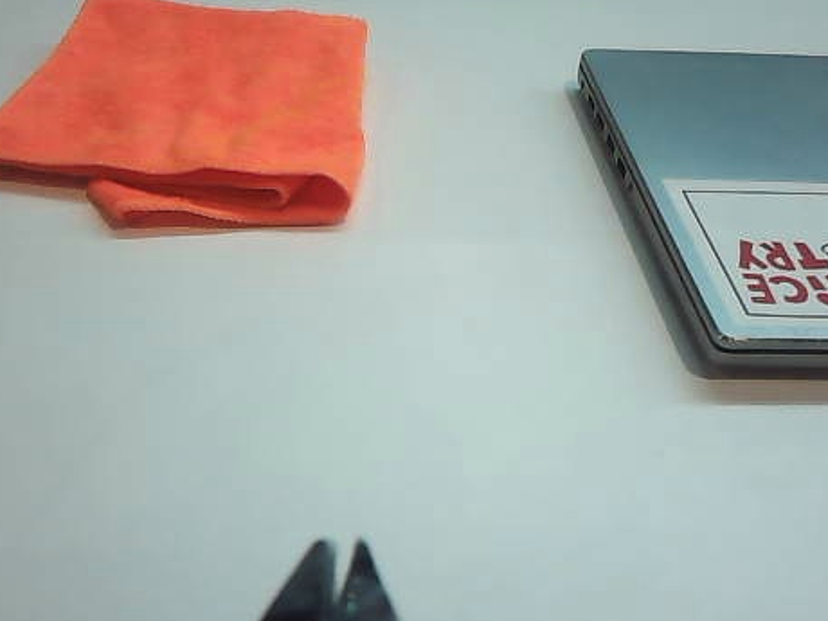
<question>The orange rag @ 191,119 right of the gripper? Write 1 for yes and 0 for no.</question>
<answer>0</answer>
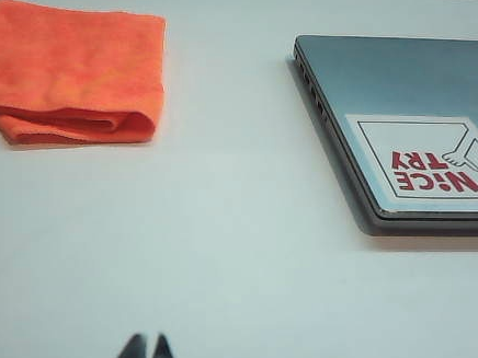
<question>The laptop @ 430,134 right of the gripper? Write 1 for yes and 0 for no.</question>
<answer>1</answer>
